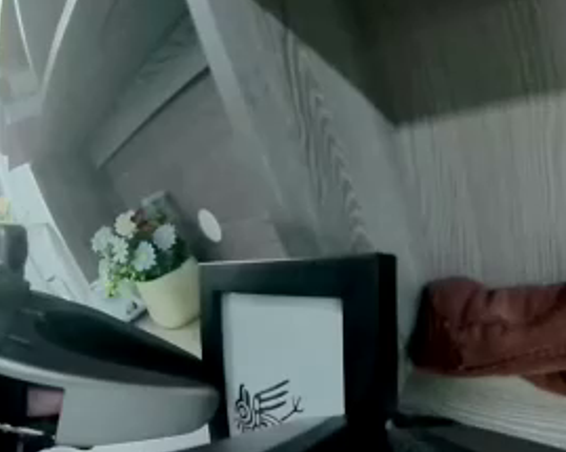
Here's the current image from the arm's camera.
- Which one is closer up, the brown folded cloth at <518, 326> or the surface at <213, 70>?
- the surface at <213, 70>
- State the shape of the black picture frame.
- Rectangular
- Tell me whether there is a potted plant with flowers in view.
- Yes, a potted plant with pale flowers is in view.
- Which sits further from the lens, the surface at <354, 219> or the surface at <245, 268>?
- the surface at <354, 219>
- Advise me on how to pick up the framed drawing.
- Grip it firmly by the edge of its frame and keep it upright, without pressing on the picture.
